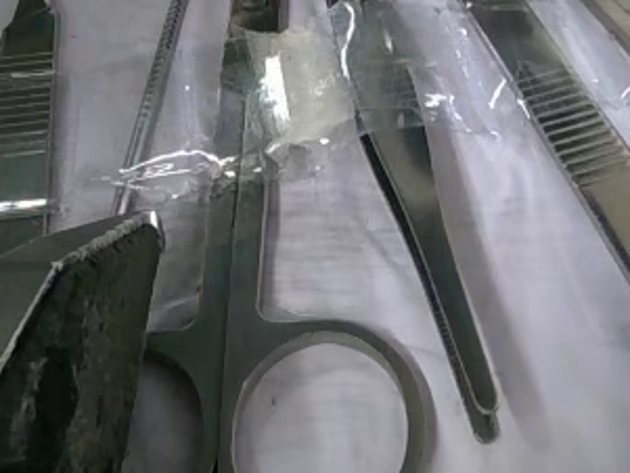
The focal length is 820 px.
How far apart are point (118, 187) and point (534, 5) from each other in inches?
2.77

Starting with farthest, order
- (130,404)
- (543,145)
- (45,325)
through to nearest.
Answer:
(543,145)
(130,404)
(45,325)

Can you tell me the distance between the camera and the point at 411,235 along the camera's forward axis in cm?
10.4

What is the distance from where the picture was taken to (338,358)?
0.320 ft

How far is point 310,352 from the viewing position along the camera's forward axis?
0.324 ft

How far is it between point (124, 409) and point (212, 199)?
0.107 ft

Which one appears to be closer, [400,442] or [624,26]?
[400,442]

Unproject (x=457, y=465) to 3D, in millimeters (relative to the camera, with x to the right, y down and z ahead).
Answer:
(15, 24, 87)

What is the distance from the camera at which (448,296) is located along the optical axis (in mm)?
97

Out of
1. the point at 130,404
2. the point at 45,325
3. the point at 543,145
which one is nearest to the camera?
the point at 45,325

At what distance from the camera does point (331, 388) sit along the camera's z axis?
96mm

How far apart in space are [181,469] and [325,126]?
0.167 feet

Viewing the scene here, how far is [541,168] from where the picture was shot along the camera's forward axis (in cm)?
11.0

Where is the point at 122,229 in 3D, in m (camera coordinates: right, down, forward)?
(-0.023, -0.001, 0.100)

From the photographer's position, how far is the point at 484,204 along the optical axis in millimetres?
107

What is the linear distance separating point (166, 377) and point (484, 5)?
7.6cm

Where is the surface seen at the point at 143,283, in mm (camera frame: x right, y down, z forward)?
(-20, 5, 97)

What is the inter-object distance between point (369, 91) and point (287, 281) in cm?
3.2

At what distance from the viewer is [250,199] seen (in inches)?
4.35

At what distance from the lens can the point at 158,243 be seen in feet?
0.326

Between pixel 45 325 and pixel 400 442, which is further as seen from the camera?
pixel 400 442

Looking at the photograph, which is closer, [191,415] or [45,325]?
[45,325]

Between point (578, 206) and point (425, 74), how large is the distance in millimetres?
30
